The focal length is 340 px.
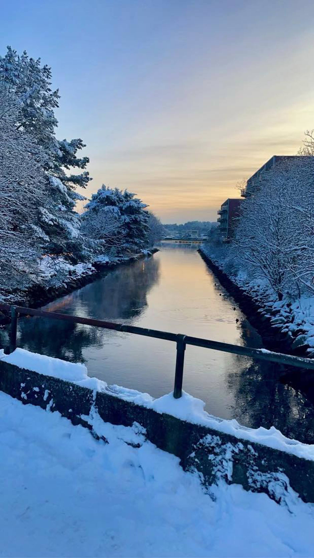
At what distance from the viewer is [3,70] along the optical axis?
19.8 meters

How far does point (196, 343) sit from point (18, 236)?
14922 millimetres

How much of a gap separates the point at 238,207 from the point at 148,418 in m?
41.7

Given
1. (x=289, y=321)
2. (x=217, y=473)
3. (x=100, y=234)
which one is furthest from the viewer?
(x=100, y=234)

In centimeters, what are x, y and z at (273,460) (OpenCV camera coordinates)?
(105, 164, 309)

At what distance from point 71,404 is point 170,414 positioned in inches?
51.5

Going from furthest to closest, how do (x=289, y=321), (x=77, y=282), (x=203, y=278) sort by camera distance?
(x=203, y=278)
(x=77, y=282)
(x=289, y=321)

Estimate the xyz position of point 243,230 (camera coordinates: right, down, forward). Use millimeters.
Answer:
(7977, -4485, 31562)

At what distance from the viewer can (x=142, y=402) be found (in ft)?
12.5

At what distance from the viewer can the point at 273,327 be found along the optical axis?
16.3m

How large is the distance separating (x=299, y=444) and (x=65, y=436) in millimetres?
2503

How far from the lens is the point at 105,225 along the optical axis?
53.9 m

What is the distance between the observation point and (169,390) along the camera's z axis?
916 cm

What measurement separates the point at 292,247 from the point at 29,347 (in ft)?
36.3

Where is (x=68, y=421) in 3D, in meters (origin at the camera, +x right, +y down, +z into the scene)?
(-1.06, 1.72, 4.11)

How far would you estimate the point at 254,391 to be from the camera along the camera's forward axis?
959 cm

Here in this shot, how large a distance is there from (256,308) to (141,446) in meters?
18.6

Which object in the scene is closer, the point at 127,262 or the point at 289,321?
the point at 289,321

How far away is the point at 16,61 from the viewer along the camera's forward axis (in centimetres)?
1977

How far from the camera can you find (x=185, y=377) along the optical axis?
10.3m

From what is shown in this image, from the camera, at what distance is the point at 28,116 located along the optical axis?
64.2ft

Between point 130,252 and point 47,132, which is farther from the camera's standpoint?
point 130,252
